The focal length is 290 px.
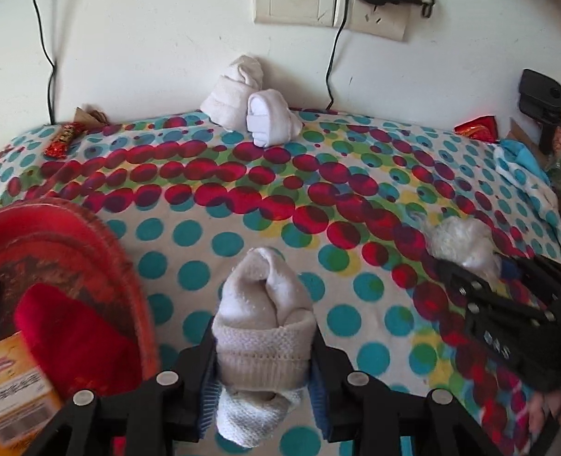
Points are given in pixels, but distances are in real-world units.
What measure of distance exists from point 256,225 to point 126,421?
0.186m

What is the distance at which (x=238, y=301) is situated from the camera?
9.6 centimetres

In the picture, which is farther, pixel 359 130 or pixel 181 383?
pixel 359 130

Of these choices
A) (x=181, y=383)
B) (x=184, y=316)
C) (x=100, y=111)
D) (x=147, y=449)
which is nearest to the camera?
(x=147, y=449)

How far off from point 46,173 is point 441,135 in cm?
53.1

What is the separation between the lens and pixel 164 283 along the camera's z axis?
19.4cm

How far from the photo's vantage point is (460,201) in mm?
270

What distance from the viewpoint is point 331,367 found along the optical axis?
0.260ft

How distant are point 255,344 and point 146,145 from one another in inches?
11.26

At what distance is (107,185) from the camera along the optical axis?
0.252m

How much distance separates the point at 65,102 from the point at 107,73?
85 millimetres

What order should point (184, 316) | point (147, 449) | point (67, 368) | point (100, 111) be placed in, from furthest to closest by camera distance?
point (100, 111) → point (184, 316) → point (67, 368) → point (147, 449)

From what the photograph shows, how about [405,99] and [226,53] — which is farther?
[405,99]

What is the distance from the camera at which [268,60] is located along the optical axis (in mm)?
292

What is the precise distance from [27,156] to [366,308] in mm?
423

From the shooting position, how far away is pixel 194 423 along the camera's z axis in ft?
0.190

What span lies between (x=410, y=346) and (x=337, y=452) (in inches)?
3.54

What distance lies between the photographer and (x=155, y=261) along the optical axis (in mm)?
205

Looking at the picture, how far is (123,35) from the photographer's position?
236 mm

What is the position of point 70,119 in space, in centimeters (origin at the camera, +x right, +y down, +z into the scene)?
(-29.9, -16.5, 30.6)

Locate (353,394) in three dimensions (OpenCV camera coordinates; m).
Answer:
(0.021, 0.046, 0.068)

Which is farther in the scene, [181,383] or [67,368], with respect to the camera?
[67,368]

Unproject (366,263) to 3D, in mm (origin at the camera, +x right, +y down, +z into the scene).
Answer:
(69, 27, 217)
